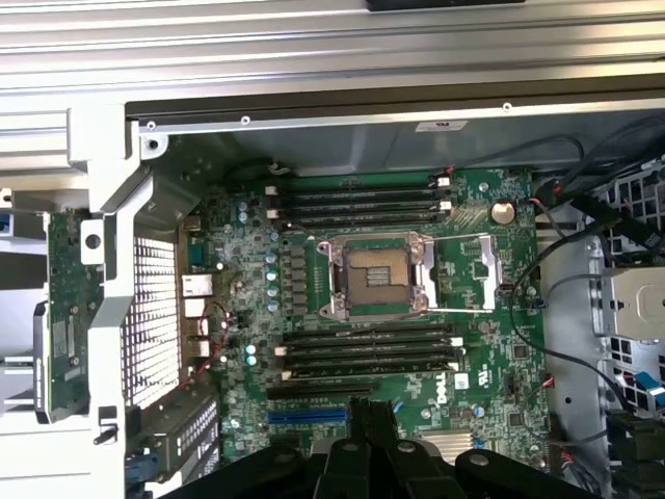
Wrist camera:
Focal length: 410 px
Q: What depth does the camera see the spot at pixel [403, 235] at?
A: 14.1 inches
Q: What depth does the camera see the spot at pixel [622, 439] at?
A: 11.7 inches
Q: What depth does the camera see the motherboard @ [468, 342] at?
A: 13.9 inches
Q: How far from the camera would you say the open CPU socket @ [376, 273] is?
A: 14.0 inches
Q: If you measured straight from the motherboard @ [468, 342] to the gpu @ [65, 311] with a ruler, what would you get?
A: 12.9 inches
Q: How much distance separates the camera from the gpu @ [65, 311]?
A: 12.2 inches
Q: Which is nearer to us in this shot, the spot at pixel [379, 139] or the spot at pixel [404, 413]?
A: The spot at pixel [379, 139]
